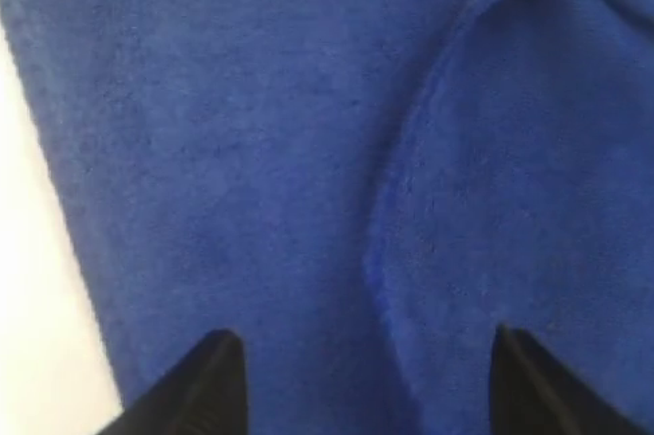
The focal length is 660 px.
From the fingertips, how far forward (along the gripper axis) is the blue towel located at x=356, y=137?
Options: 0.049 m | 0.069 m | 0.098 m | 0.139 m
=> 0.049 m
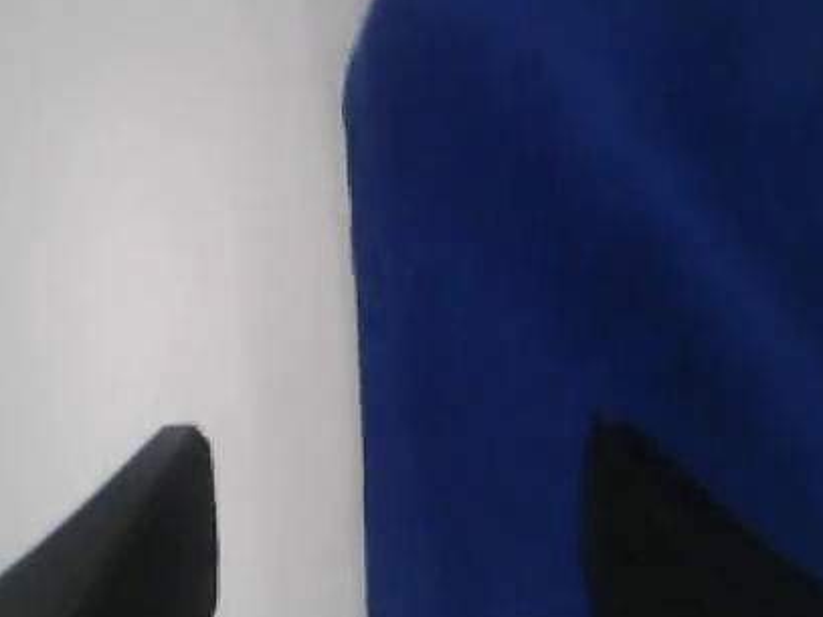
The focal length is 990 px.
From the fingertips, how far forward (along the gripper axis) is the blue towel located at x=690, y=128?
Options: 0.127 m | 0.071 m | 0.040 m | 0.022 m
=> 0.071 m
